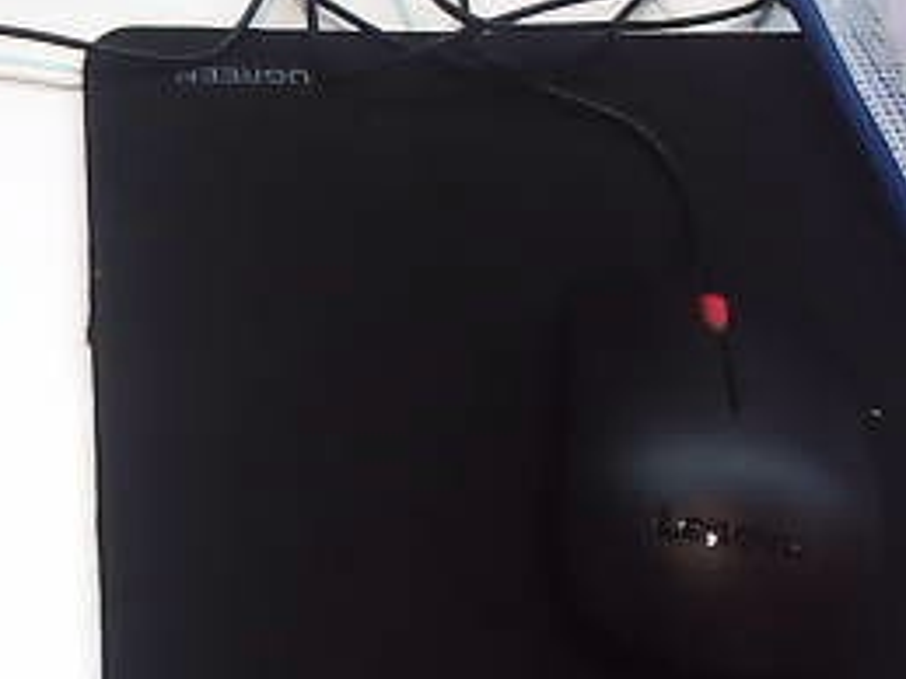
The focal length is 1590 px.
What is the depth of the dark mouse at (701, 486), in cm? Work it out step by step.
Real size ≈ 5.9 cm
Edges: (564, 486), (876, 486)
Size in the image = 876 - 564 = 312 px
Depth = focal length × real size / size in the image = 1590 × 5.9 / 312 = 30.1 cm
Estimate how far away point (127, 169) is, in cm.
39.3
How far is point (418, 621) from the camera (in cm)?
30.6
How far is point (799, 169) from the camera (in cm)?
41.5
